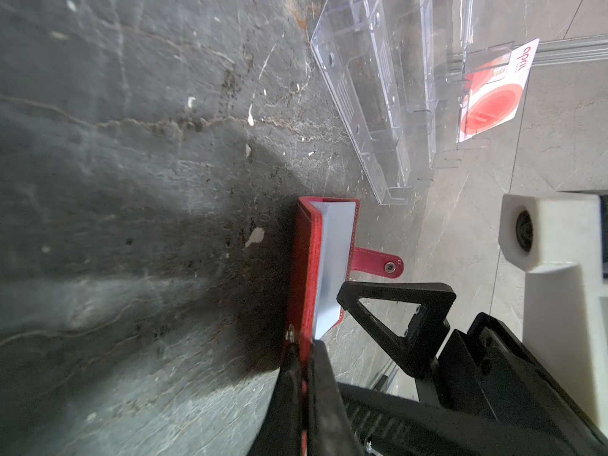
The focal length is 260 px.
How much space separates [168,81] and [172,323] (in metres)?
0.078

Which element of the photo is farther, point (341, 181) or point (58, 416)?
point (341, 181)

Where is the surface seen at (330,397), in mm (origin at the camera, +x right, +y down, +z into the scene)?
(7, 41, 68)

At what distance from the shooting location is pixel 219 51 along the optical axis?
9.1 cm

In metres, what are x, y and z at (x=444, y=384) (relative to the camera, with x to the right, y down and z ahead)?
(0.088, 0.092, 0.164)

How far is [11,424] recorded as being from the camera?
6.5 centimetres

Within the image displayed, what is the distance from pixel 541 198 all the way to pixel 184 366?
15.7cm

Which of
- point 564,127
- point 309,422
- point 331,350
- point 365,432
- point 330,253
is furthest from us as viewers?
point 564,127

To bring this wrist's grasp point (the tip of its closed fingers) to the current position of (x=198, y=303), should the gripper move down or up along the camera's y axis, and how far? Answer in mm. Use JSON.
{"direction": "up", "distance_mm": 19}

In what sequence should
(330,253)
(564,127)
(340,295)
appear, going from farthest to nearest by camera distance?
(564,127) → (340,295) → (330,253)

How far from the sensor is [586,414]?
99 mm

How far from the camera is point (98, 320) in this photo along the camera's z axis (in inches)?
2.98

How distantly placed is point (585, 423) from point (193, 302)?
148mm

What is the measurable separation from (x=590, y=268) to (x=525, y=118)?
0.741 meters

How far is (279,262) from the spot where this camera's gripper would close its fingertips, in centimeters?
5.8

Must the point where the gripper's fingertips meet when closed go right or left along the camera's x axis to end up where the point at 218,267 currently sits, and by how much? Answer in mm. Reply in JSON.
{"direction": "left", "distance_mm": 36}

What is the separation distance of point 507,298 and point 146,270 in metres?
0.754

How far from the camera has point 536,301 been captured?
12.4cm

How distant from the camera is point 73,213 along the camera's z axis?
6.6cm

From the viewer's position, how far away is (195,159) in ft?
0.300

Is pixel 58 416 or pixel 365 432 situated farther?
pixel 365 432

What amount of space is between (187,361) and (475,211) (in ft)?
2.428

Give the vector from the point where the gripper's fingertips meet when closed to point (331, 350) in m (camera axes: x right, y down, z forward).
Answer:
(0.026, 0.059, 0.147)

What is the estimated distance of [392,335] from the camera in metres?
0.195

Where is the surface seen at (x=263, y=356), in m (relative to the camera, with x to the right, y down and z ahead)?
(-0.023, 0.067, 0.147)

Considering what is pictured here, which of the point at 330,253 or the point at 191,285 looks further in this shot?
the point at 330,253

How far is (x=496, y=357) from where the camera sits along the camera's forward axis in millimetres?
122
